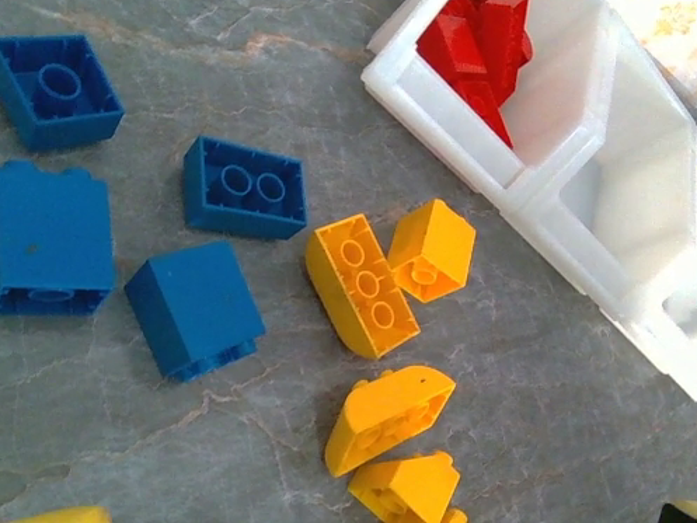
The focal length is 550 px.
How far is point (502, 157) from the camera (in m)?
0.319
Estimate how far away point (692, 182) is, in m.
0.401
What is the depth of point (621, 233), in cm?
42.0
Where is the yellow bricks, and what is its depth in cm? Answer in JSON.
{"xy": [366, 285], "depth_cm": 26.3}
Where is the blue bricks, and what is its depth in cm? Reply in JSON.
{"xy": [52, 236], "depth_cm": 17.0}
